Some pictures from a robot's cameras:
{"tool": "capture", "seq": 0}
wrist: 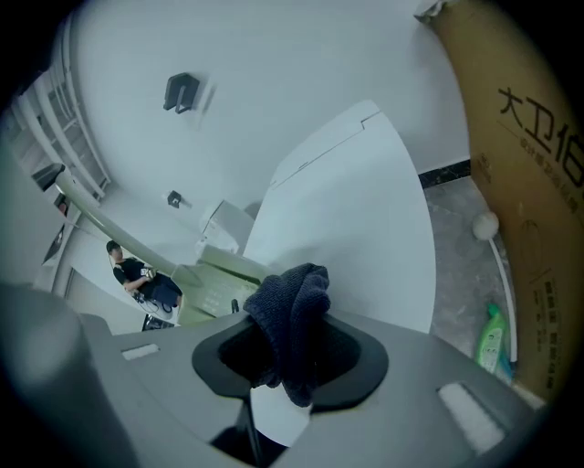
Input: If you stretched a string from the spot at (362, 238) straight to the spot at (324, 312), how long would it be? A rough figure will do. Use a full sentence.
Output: Taking depth into account, the spot at (362, 238) and the spot at (324, 312) are 79 millimetres apart.
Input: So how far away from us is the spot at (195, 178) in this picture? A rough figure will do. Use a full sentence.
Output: From where the picture was taken, the spot at (195, 178) is about 897 millimetres away.
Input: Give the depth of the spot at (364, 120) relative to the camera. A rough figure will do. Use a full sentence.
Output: The spot at (364, 120) sits 218 millimetres from the camera.
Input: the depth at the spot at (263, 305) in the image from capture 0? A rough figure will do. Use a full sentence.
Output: The spot at (263, 305) in the image from capture 0 sits 81 millimetres from the camera.
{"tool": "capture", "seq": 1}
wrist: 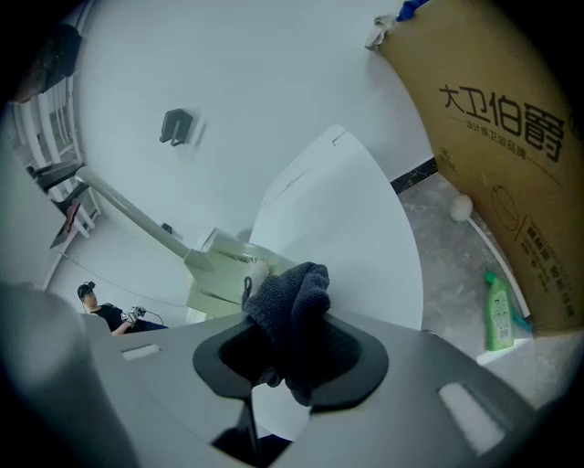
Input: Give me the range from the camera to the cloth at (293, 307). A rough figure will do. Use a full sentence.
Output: Along the camera's viewing axis, the cloth at (293, 307) is 84 millimetres out.
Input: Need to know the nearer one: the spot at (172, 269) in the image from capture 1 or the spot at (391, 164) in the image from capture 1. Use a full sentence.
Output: Between the spot at (172, 269) in the image from capture 1 and the spot at (391, 164) in the image from capture 1, the one closer to the camera is the spot at (391, 164) in the image from capture 1.
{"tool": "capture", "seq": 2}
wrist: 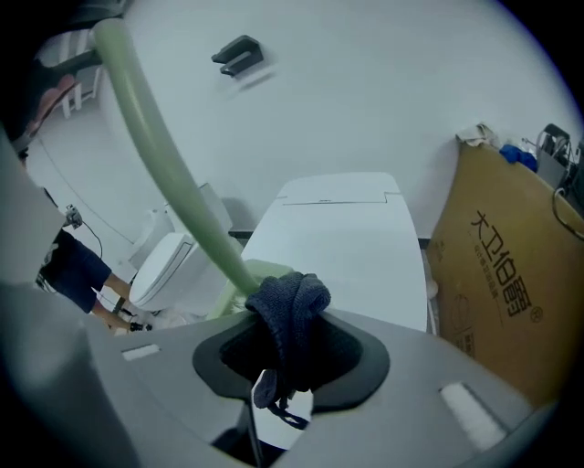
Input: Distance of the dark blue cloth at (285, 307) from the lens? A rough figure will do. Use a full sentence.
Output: The camera depth at the dark blue cloth at (285, 307) is 83 millimetres.
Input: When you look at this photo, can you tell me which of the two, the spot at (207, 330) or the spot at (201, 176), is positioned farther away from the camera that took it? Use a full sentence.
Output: Of the spot at (207, 330) and the spot at (201, 176), the more distant from the viewpoint is the spot at (201, 176).
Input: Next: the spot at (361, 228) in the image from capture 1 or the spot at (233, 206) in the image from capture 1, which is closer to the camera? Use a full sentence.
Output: Between the spot at (361, 228) in the image from capture 1 and the spot at (233, 206) in the image from capture 1, the one closer to the camera is the spot at (361, 228) in the image from capture 1.
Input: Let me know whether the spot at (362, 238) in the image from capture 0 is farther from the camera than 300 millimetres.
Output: no
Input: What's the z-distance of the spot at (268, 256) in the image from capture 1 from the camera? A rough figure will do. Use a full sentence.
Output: The depth of the spot at (268, 256) in the image from capture 1 is 164 millimetres.
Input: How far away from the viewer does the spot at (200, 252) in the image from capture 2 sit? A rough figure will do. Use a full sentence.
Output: From the lens, the spot at (200, 252) in the image from capture 2 is about 650 millimetres away.
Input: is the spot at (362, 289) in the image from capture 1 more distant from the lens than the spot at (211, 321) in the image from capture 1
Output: yes
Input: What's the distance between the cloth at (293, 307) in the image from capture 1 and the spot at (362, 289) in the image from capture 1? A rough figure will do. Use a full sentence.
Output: A straight line from the cloth at (293, 307) in the image from capture 1 to the spot at (362, 289) in the image from capture 1 would be 63 millimetres long.
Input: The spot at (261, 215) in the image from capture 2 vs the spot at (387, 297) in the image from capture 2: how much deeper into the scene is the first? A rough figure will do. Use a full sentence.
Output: The front-to-back separation from the spot at (387, 297) in the image from capture 2 back to the spot at (261, 215) in the image from capture 2 is 775 millimetres.
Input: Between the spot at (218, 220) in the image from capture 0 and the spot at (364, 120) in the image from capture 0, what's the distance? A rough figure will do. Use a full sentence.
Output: In the real scene, the spot at (218, 220) in the image from capture 0 and the spot at (364, 120) in the image from capture 0 are separated by 803 millimetres, point to point.
